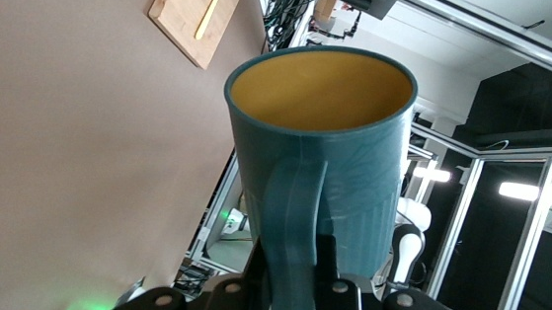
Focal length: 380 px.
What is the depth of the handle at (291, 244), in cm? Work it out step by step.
Real span ≈ 1.7 cm
Edge pixels: (262, 242), (315, 246)
Apparent span = √((315 − 262)² + (246 − 242)²) = 53 px
Depth = focal length × real span ÷ apparent span = 380 × 1.7 ÷ 53 = 12.2 cm
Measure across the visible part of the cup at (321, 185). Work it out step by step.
Real span ≈ 6.4 cm
Edge pixels: (246, 200), (403, 170)
Apparent span = √((403 − 246)² + (200 − 170)²) = 160 px
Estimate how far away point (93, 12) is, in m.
0.439
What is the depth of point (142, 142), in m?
0.743
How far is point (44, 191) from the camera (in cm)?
49.1
